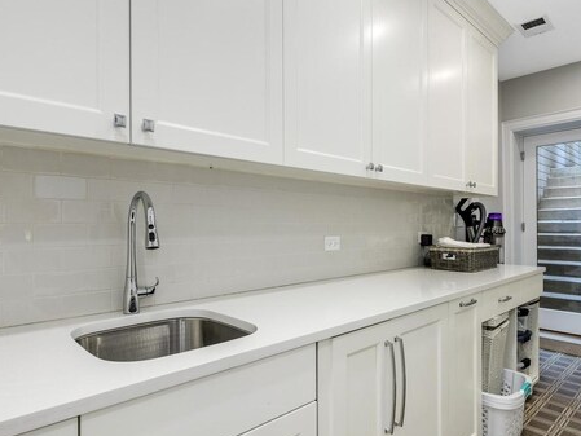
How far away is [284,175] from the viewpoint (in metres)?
1.74

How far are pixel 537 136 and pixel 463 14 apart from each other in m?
2.02

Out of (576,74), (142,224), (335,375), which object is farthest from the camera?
(576,74)

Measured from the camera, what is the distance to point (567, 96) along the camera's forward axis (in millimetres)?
3512

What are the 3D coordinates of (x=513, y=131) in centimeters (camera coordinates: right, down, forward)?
(222, -86, 385)

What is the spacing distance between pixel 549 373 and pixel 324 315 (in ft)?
9.10

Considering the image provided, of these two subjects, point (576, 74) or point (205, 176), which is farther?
point (576, 74)

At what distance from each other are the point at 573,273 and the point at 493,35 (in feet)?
7.87

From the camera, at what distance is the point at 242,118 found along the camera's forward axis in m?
1.27

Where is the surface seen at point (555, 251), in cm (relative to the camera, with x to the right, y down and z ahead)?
(259, 33, 376)

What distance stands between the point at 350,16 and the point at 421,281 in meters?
1.32

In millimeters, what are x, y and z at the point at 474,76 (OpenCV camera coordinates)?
(1238, -951, 2607)

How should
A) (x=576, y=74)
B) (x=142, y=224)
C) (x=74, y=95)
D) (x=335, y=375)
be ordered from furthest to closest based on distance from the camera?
1. (x=576, y=74)
2. (x=142, y=224)
3. (x=335, y=375)
4. (x=74, y=95)

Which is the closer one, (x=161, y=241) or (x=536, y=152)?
(x=161, y=241)

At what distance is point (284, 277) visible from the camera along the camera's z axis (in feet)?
5.92

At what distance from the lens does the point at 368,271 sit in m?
2.27

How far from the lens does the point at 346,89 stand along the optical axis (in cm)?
165

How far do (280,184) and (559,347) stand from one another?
3414mm

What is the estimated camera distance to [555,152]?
149 inches

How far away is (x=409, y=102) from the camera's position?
6.63 ft

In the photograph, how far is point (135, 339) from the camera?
122 cm

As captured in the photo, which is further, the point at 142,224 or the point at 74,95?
the point at 142,224

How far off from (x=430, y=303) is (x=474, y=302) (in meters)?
0.45
